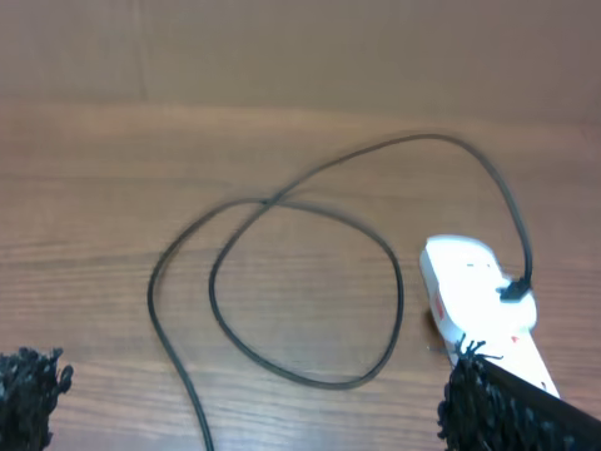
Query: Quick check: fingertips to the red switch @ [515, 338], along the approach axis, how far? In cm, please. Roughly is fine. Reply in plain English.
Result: Around 18 cm forward.
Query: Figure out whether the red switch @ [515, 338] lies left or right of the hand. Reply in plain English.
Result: The red switch @ [515, 338]? right.
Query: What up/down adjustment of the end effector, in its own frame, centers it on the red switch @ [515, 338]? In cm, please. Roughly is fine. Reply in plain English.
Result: It's 14 cm down.
